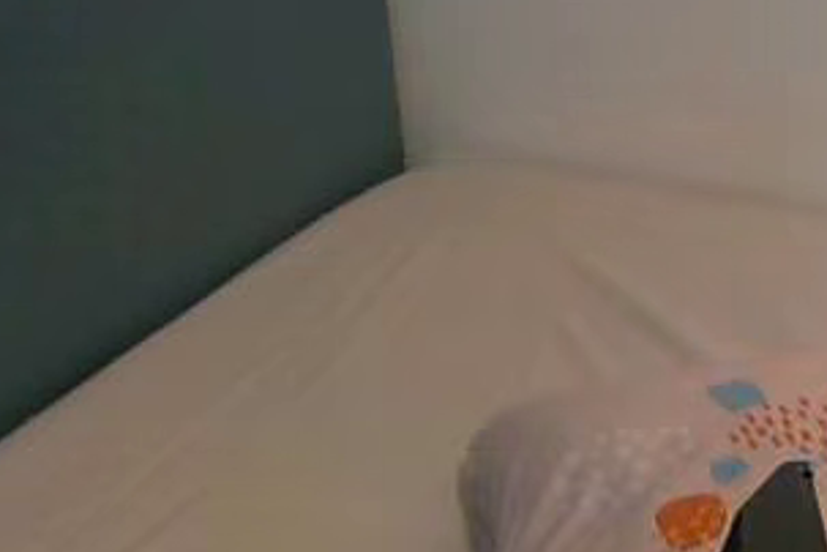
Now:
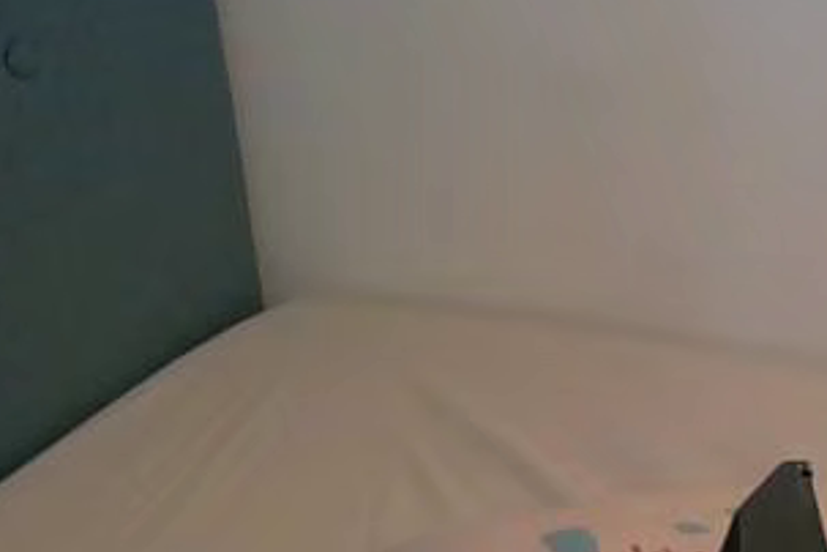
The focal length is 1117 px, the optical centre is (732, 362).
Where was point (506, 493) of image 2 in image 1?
[650, 354]
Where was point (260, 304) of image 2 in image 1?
[403, 164]
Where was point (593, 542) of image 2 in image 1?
[760, 394]
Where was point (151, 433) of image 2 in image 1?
[306, 281]
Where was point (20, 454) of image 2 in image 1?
[186, 296]
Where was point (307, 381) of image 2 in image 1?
[452, 238]
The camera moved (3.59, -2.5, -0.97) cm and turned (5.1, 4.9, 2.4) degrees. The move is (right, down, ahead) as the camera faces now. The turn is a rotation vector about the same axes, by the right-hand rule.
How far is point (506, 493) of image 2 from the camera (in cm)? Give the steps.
In image 1: (650, 354)
Lens distortion: small
With the camera's turn undone = (650, 354) rotated by (-5.1, -4.9, -2.4) degrees = (554, 460)
Disparity in x = 554 − 506 = 48 px
Pixels from centre = 554 − 732 = -178 px
Depth = (focal length × move right − pixels from centre × move ahead) ÷ disparity = (1117 × 3.59 − (-178) × (-0.97)) ÷ 48 = (4010.03 − 172.66) ÷ 48 = 3837.37 ÷ 48 = 79.9 cm
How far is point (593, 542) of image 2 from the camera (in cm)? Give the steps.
In image 1: (760, 394)
Lens distortion: small
With the camera's turn undone = (760, 394) rotated by (-5.1, -4.9, -2.4) degrees = (668, 495)
Disparity in x = 668 − 593 = 75 px
Pixels from centre = 668 − 732 = -64 px
Depth = (focal length × move right − pixels from centre × move ahead) ÷ disparity = (1117 × 3.59 − (-64) × (-0.97)) ÷ 75 = (4010.03 − 62.08) ÷ 75 = 3947.95 ÷ 75 = 52.6 cm
